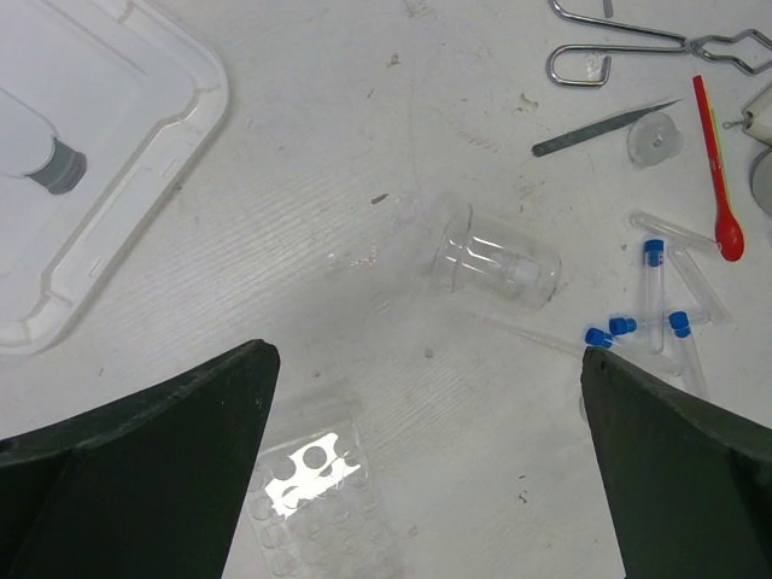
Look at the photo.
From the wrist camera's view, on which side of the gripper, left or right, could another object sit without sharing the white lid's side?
right
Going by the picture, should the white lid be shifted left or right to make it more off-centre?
left
